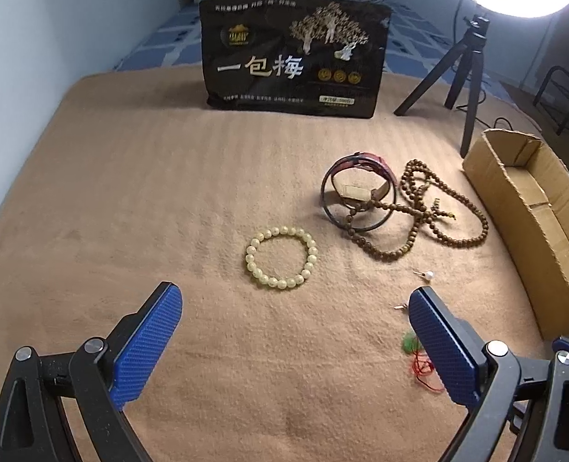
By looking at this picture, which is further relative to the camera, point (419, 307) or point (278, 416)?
point (278, 416)

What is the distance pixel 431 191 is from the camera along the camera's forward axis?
0.300 meters

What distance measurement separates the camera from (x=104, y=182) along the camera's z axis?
0.920 ft

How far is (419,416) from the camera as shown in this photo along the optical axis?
173 mm

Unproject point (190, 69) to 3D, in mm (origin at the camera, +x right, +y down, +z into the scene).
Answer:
(-169, -282, 425)

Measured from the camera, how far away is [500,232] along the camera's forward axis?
0.870ft

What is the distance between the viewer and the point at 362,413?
178 millimetres

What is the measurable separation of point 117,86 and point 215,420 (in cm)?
50.7

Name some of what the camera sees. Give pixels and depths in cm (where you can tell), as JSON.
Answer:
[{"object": "tan blanket", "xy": [107, 193], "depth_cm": 27.3}, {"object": "brown bead necklace", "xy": [421, 211]}, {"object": "pale bead bracelet", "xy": [282, 258]}, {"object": "black snack bag", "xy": [294, 57], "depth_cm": 31.6}, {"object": "tripod", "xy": [462, 73], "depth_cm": 33.0}, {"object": "red watch", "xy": [358, 188], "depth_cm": 28.9}]

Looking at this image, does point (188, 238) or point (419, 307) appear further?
point (188, 238)

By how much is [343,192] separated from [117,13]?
667 millimetres

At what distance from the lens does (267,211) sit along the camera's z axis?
0.274 metres

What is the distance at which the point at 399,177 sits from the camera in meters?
0.309

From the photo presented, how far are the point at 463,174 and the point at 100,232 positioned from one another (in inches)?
17.35

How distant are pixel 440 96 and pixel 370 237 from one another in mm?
378

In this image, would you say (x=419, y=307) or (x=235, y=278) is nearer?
(x=419, y=307)

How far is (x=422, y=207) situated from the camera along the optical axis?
270 millimetres

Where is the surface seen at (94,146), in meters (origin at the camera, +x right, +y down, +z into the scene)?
(-0.260, -0.108, 0.311)
